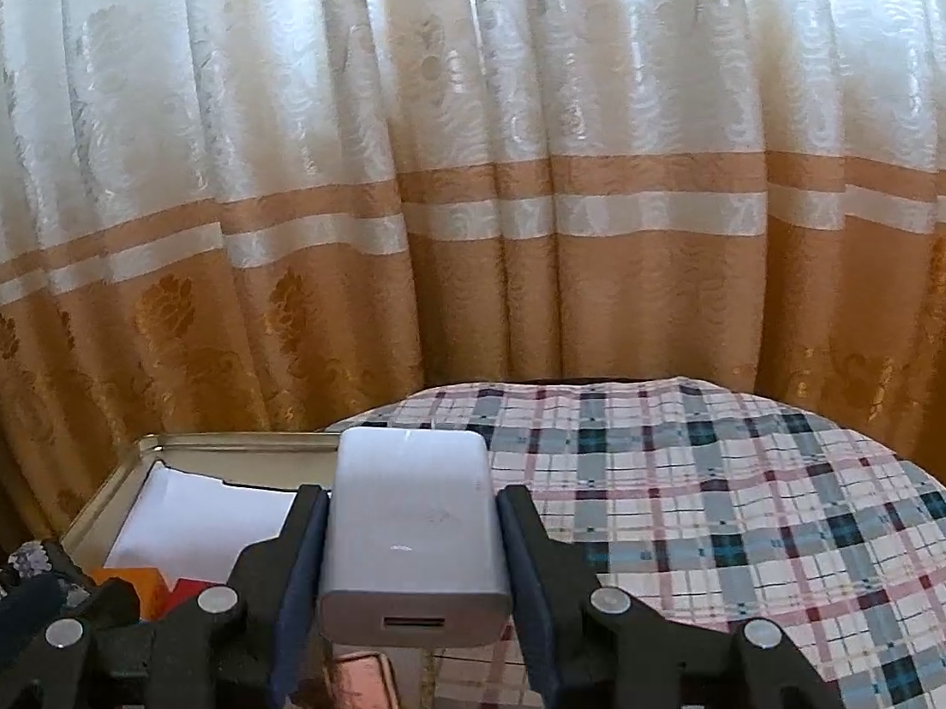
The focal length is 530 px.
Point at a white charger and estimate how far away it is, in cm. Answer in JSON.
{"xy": [414, 571], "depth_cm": 9.9}
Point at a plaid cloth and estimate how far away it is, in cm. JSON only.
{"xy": [724, 505], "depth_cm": 27.2}
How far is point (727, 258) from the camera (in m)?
0.360
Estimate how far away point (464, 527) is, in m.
0.110
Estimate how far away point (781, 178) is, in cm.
36.2
